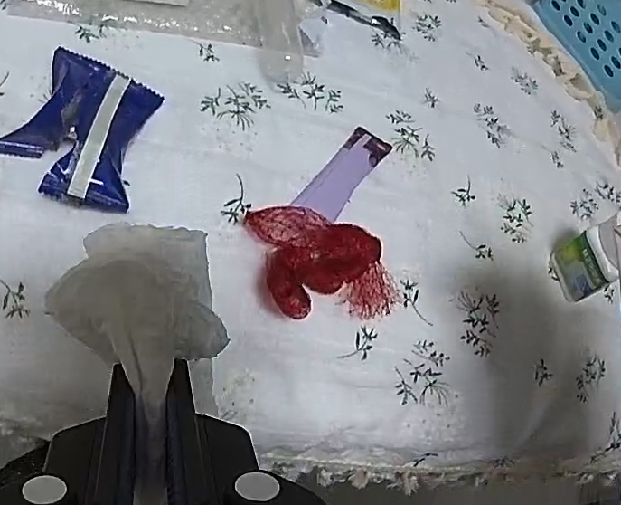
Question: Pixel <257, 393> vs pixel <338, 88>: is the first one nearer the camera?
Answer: Yes.

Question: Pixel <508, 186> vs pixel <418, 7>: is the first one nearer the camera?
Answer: Yes.

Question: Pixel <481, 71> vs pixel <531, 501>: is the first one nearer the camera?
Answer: Yes.

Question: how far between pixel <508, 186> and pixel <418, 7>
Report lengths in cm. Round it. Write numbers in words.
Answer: Twenty centimetres.

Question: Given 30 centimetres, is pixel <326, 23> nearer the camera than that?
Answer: No.

